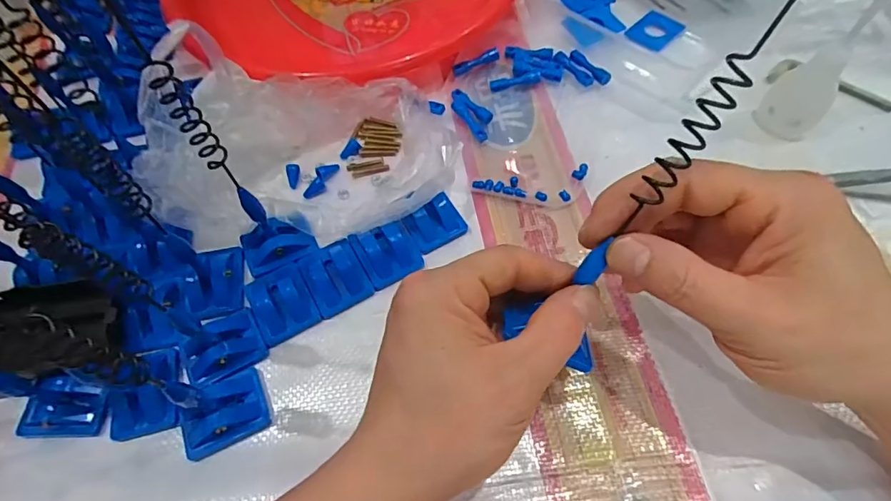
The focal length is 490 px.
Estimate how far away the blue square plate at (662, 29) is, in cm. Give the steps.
Endpoints: (624, 34), (684, 26)
Real size ≈ 4.8 cm
Size in the image = √((684 - 624)² + (34 - 26)²) = 61 px
Distance from the camera = focal length × real size / size in the image = 490 × 4.8 / 61 = 38.6 cm
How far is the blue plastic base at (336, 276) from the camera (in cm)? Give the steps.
Endpoints: (320, 249), (350, 307)
Real size ≈ 4.0 cm
Size in the image = √((350 - 320)² + (307 - 249)²) = 65 px
Distance from the camera = focal length × real size / size in the image = 490 × 4.0 / 65 = 30.2 cm
